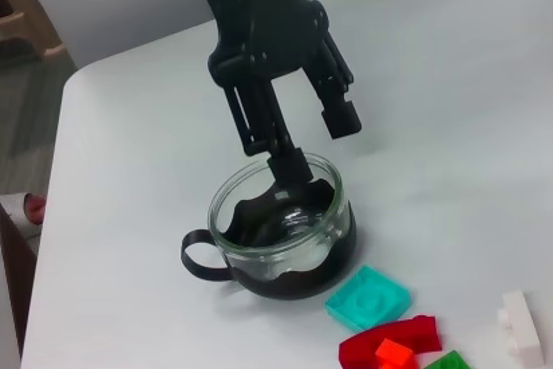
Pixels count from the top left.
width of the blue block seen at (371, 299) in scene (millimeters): 32
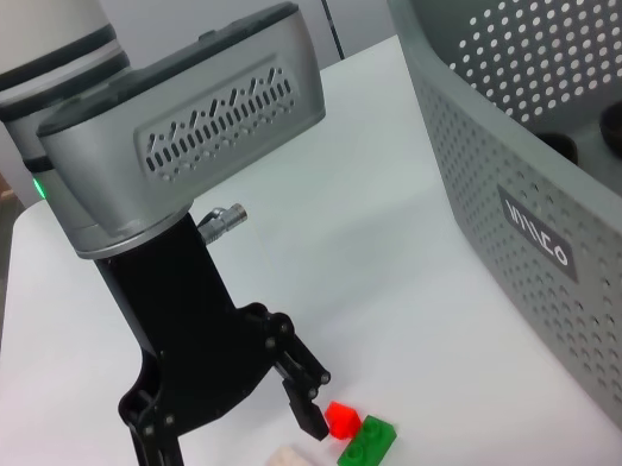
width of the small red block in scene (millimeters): 19
